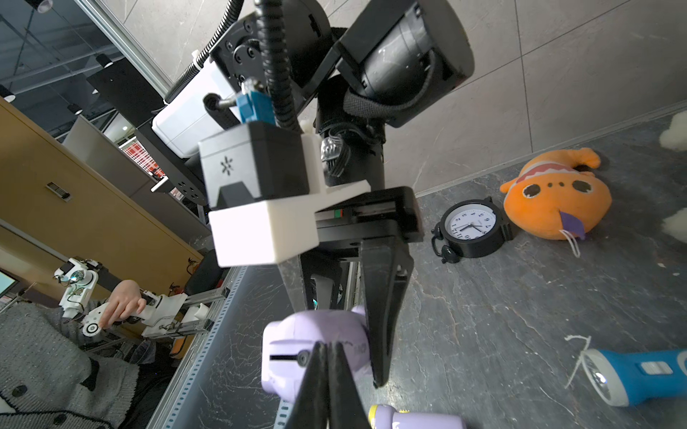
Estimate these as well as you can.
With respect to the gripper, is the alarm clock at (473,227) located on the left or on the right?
Right
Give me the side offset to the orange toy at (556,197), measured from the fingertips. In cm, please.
31.6 cm right
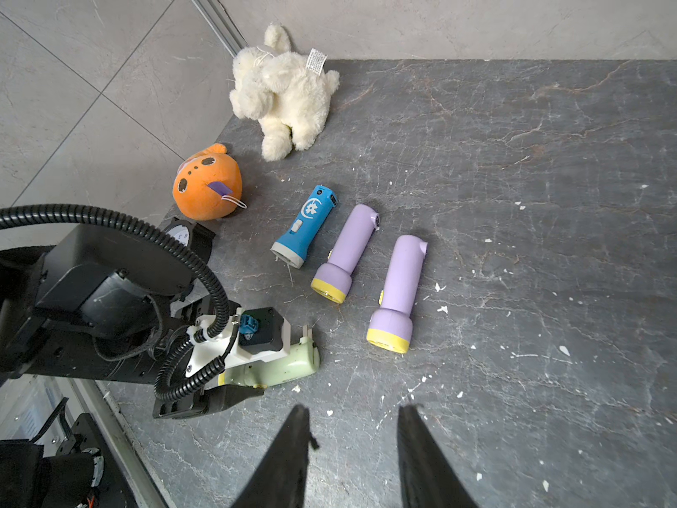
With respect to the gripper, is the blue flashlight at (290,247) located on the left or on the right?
Left
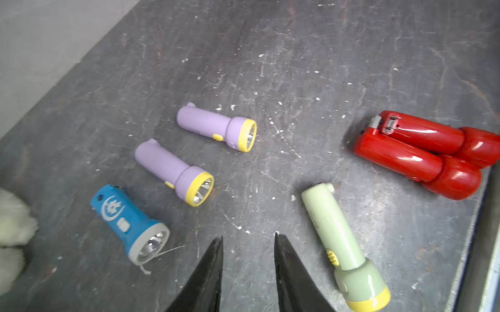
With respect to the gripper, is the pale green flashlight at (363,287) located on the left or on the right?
Right
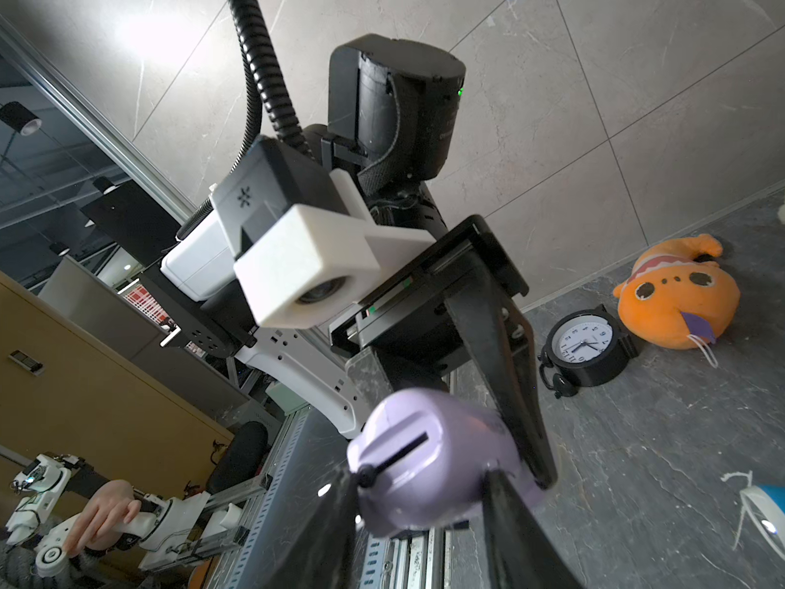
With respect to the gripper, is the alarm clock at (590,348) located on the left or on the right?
Right
